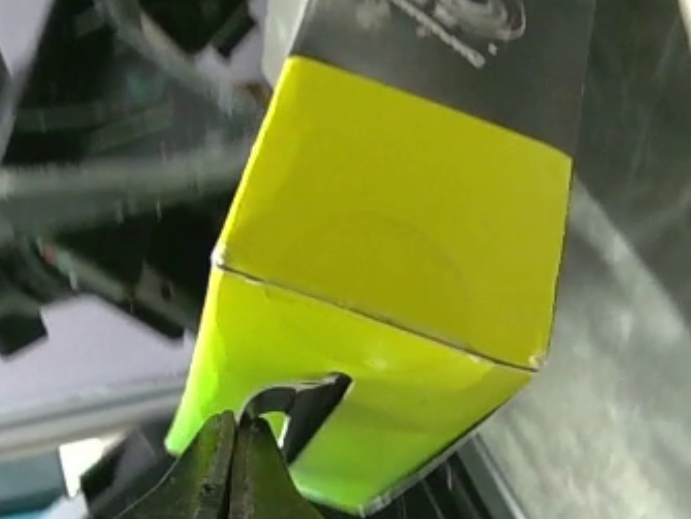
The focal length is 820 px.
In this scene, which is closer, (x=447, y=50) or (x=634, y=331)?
(x=447, y=50)

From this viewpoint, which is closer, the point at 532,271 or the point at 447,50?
the point at 532,271

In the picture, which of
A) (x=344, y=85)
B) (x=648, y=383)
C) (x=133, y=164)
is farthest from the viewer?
(x=648, y=383)

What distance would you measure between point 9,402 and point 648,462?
593 mm

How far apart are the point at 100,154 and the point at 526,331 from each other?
0.13 meters

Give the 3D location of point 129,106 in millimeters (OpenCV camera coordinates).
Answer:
(-59, -41, 220)

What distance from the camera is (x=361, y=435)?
0.515 feet

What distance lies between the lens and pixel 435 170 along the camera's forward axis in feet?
0.47

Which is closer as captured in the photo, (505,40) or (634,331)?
(505,40)

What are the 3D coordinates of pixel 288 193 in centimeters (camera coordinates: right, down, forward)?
(-1.0, -1.1, 13.7)

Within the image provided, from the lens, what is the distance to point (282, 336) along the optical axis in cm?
13.7

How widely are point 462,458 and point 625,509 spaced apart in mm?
102

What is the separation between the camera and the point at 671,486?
244mm

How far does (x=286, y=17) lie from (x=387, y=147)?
35.3 cm

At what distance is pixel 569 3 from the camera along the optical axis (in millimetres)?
172

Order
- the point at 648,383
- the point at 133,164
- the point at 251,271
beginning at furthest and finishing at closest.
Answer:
the point at 648,383, the point at 133,164, the point at 251,271

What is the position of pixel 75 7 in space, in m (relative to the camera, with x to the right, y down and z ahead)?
(-0.082, -0.076, 0.247)

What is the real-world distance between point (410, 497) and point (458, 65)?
27.3 centimetres

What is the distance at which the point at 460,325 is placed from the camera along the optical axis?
0.424 feet

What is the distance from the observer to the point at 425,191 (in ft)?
0.46

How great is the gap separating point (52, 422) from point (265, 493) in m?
0.66

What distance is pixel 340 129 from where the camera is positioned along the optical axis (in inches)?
5.68

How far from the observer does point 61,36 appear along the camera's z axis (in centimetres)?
23.9
